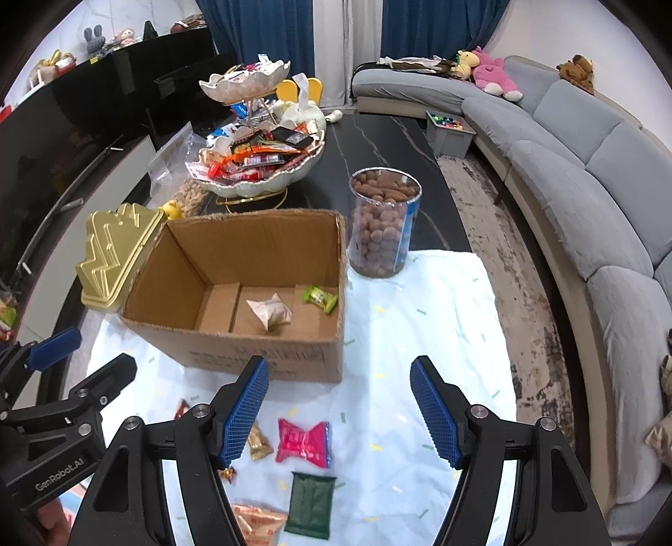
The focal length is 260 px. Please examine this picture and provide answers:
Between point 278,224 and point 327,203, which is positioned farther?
point 327,203

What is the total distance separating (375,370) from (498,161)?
1.288 metres

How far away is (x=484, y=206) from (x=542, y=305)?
591mm

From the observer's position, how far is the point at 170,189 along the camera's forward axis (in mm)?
435

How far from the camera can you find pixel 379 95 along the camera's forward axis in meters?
1.354

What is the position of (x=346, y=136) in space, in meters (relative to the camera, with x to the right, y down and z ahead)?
(0.021, -0.473, 0.701)

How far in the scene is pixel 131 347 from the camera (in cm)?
33.5

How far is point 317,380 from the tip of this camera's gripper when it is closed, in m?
0.186

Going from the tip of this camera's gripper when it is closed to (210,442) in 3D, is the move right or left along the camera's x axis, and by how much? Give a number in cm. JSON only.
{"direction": "left", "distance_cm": 4.2}

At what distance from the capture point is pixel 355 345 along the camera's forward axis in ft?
1.132

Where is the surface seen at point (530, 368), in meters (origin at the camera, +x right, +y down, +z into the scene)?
(0.656, 0.274, 0.683)

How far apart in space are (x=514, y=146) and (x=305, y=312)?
1.149 meters

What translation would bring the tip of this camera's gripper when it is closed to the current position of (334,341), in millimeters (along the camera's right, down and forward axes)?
(-5, 2, 60)

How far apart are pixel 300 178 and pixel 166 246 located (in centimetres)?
26.5

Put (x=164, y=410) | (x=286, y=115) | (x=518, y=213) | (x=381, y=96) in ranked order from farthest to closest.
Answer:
(x=381, y=96)
(x=518, y=213)
(x=286, y=115)
(x=164, y=410)

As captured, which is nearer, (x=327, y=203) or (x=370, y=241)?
(x=370, y=241)

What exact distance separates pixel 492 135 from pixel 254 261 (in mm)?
1342

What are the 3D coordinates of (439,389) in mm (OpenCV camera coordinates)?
(38, 39, 89)

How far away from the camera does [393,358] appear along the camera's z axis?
13.09 inches

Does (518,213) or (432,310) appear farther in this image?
(518,213)

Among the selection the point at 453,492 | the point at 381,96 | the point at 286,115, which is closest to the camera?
the point at 453,492

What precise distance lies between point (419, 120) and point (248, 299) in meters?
1.794

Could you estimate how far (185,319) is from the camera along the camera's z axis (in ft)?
1.087

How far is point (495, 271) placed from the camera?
35.63 inches

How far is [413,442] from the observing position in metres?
0.270

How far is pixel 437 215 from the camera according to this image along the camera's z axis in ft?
1.626

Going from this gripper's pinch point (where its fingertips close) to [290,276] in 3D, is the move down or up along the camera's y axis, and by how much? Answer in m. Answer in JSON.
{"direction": "up", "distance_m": 0.055}
